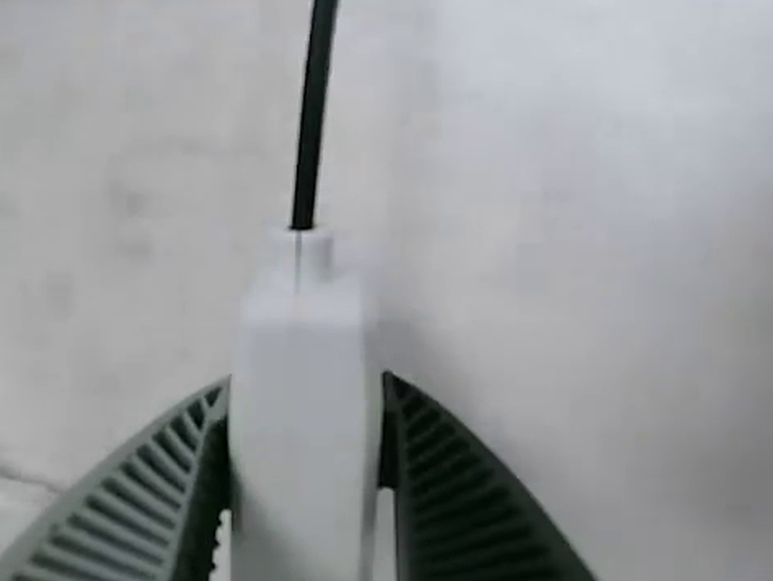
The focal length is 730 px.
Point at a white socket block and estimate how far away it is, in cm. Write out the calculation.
Pixel: (305, 407)
Endpoints: (230, 420), (380, 429)
Span in the image = √((380 − 230)² + (429 − 420)²) = 150 px
Real span ≈ 2.2 cm
Depth = focal length × real span ÷ span in the image = 730 × 2.2 ÷ 150 = 10.7 cm
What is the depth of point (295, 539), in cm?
10.9
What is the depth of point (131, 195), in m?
0.145
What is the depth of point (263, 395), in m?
0.108
